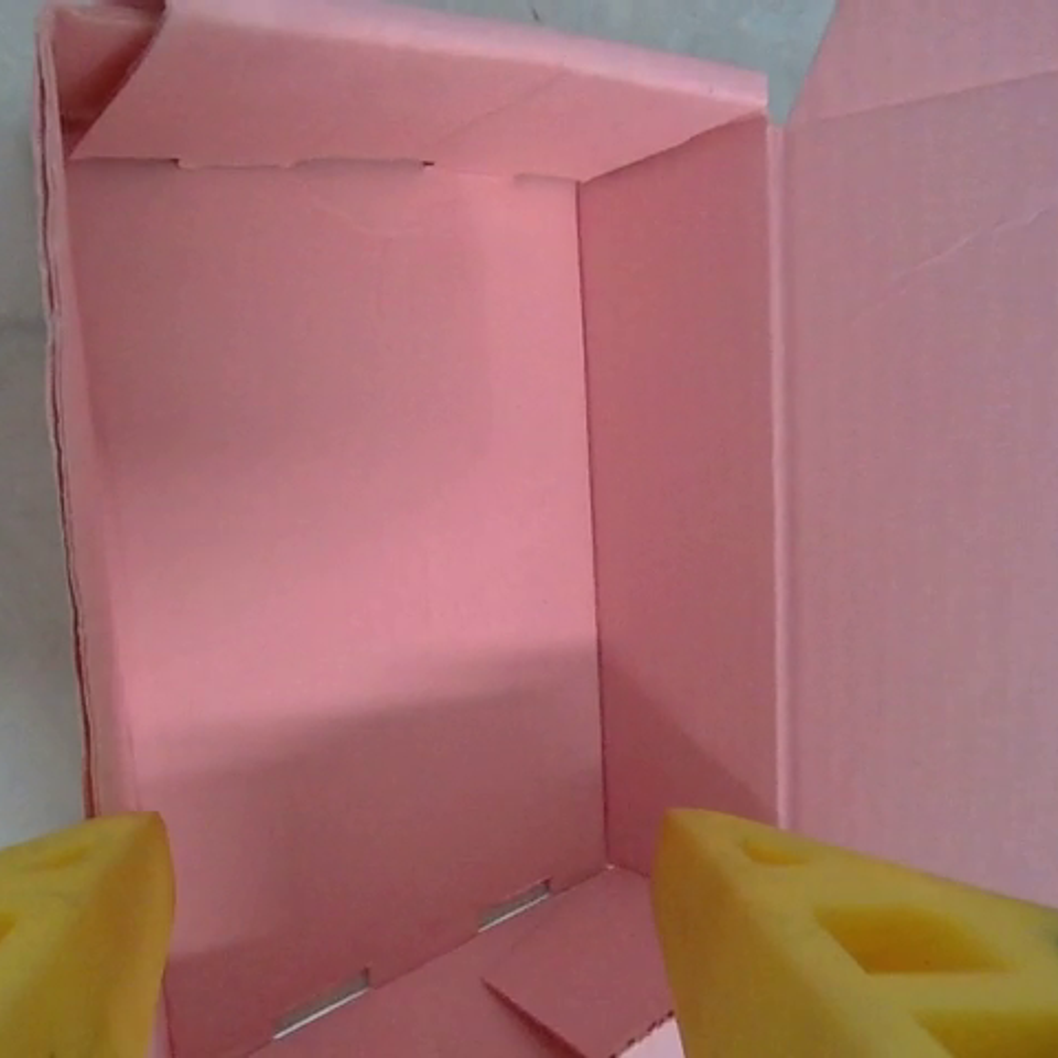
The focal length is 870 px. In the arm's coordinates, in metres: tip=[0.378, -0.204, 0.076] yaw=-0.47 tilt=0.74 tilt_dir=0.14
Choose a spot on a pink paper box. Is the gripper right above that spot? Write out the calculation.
Pink paper box: pixel (576, 450)
Spot straight below the gripper: (206, 742)
Error right in the picture ≈ 0.078 m
Error up in the picture ≈ 0.047 m
Picture right, in the arm's axes = (cos(yaw), sin(yaw)) = (cos(-0.47), sin(-0.47)) = (0.892, -0.453)
Picture up, in the arm's axes = (-sin(yaw), cos(yaw)) = (0.453, 0.892)
Move = error right × picture right + error up × picture up = 0.078 × (0.892, -0.453) + 0.047 × (0.453, 0.892) = (0.091, 0.007) m
Goal = tip + move = (0.378, -0.204) + (0.091, 0.007) = (0.469, -0.197) m
Distance to move = √(0.091² + 0.007²) = 0.091 m
Lined up (within 0.02 m)? 0.091 ≥ 0.02, so no
